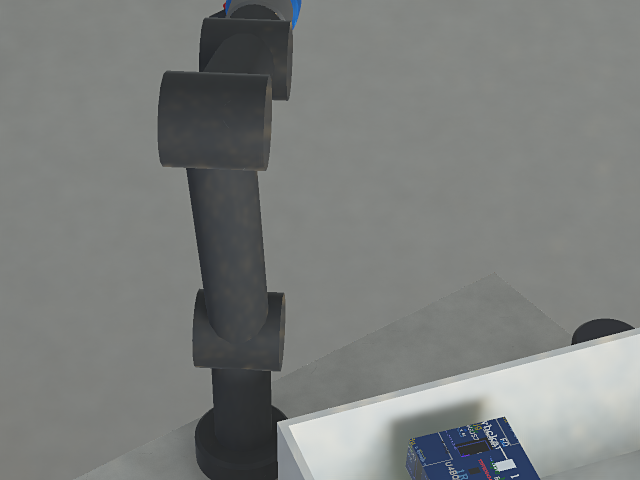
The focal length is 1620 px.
Of the spot at (190, 313) and the spot at (3, 29), nearest the camera position is the spot at (190, 313).
The estimated depth of the spot at (1, 93) from the camera is 372 cm.
Comparing how far the spot at (164, 25) and the spot at (49, 359) are from the camera, the farther is the spot at (164, 25).
Of the spot at (221, 182) and the spot at (95, 309), the camera is closer to the spot at (221, 182).
The estimated distance from the spot at (3, 29) to the spot at (221, 182) is 279 cm.
